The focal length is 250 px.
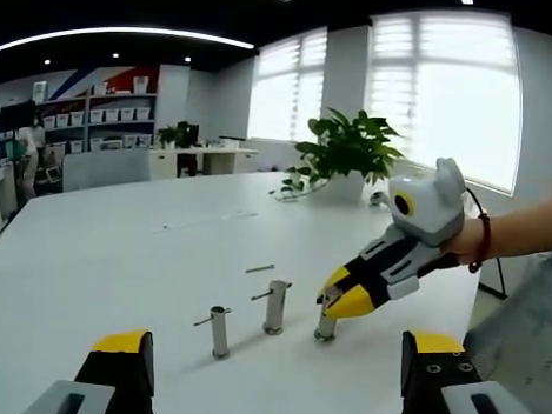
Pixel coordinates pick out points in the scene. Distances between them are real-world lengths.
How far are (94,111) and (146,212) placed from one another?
16.087ft

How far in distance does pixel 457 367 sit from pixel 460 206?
0.192m

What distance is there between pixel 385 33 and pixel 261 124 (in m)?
2.552

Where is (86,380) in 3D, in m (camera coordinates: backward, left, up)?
(-0.050, 0.065, -0.057)

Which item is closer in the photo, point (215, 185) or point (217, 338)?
point (217, 338)

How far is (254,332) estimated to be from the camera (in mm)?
261

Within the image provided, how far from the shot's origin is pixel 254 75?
417.3cm

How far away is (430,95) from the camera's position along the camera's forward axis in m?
1.971

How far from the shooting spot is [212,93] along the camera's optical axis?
5.232 meters

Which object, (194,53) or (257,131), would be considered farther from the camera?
(194,53)

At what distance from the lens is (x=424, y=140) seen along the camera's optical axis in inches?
82.92

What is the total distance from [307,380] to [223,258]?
27.3cm

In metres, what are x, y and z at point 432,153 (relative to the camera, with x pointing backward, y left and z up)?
(-2.055, -1.526, 0.551)

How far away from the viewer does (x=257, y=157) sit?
3.507 metres

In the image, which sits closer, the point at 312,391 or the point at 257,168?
the point at 312,391

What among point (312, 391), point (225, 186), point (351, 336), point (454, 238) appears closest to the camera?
point (312, 391)

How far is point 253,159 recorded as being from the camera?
3471mm

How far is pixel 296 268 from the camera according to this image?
41.5 cm

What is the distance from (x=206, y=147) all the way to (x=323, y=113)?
1782 mm

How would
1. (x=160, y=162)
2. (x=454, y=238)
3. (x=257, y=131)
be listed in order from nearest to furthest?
(x=454, y=238), (x=160, y=162), (x=257, y=131)

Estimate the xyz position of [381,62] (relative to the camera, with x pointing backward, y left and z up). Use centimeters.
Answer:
(-232.8, -120.4, 167.7)

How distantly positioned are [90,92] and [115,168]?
4.524m

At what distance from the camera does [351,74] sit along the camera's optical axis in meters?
2.629
